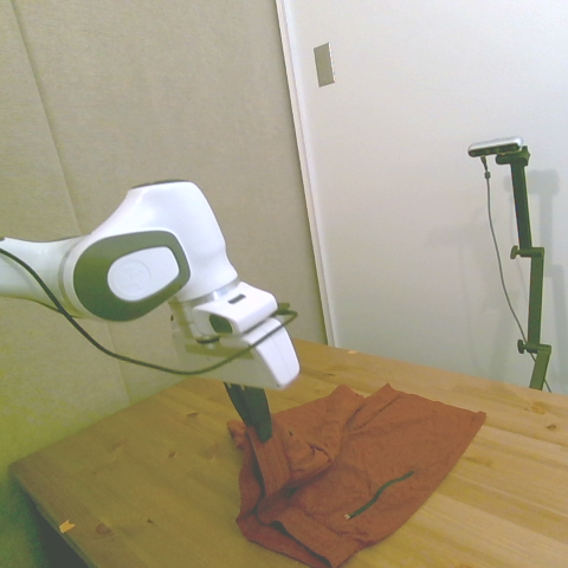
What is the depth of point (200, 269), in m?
0.522
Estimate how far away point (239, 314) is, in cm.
50.7
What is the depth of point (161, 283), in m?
0.473
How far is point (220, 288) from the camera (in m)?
0.536
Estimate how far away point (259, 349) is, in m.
0.512
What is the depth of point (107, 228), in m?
0.468
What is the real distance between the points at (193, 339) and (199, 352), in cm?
1.9
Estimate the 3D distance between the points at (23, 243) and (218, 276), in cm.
20.7
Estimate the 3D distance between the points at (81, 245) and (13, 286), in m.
0.103
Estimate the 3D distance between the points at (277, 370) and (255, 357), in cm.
3.3
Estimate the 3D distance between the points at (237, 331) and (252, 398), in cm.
12.3
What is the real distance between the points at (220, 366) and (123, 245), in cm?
20.2
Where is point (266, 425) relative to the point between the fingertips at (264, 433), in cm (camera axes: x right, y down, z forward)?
0.5, -1.4, -1.0
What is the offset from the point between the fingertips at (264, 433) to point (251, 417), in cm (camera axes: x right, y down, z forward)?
-1.3, -2.8, -2.1
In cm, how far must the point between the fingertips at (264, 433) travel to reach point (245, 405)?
5.5
